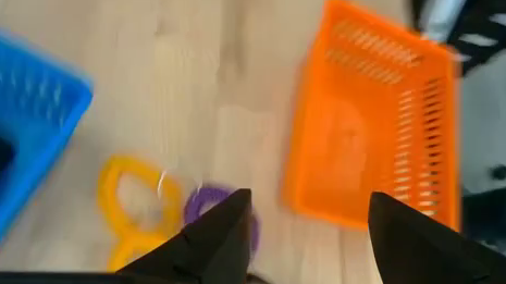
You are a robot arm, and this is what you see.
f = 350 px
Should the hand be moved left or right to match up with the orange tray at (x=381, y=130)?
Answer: Right, as far as I can tell.
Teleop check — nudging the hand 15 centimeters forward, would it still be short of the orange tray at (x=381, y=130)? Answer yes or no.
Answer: yes
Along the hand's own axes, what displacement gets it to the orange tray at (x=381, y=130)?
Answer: Move 9.8 centimeters to the right, 5.4 centimeters down and 24.7 centimeters forward.
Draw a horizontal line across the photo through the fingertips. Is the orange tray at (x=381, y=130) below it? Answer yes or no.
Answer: No.
